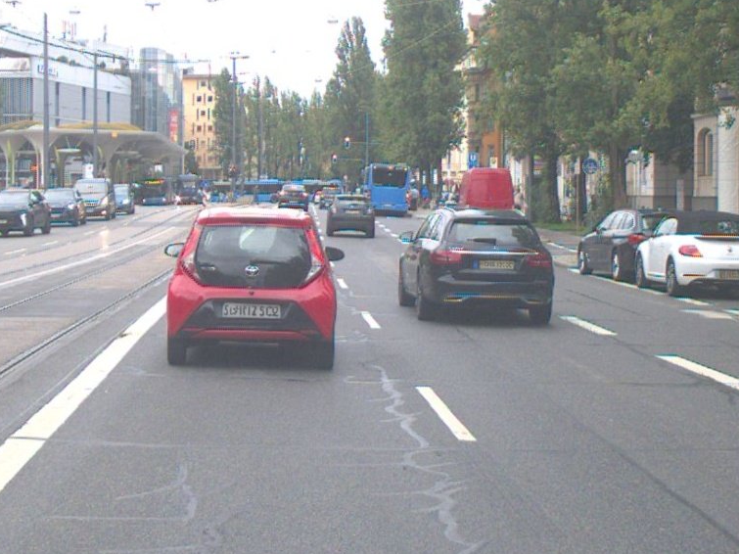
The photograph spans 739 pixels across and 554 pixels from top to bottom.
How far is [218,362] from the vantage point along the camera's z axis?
15.3 metres

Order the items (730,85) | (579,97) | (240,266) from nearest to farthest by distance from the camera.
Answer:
(240,266) < (730,85) < (579,97)

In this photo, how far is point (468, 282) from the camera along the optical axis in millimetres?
19927

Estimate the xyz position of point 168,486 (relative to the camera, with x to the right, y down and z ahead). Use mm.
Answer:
(-1080, 1071, 8522)

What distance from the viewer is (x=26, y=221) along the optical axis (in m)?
56.0

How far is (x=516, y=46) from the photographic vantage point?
67.9 metres

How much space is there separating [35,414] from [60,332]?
23.3ft

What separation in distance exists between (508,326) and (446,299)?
0.92 m

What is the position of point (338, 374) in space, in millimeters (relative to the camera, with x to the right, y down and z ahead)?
(-289, 850, 14520)

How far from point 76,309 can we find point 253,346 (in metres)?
7.49

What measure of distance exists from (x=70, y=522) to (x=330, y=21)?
239ft

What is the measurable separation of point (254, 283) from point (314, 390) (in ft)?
4.41

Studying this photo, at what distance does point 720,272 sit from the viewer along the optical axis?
27927 mm

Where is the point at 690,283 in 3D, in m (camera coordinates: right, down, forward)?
(5.66, 0.09, 28.23)

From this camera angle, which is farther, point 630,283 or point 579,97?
point 579,97

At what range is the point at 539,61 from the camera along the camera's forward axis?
209 ft

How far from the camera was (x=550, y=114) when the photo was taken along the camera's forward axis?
69.1m

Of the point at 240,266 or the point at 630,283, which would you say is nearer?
the point at 240,266

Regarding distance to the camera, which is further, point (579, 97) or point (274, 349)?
point (579, 97)

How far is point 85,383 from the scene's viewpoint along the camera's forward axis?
43.3ft

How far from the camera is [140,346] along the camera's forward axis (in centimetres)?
1660

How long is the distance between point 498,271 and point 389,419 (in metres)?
8.49

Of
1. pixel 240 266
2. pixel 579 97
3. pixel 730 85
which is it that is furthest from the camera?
pixel 579 97
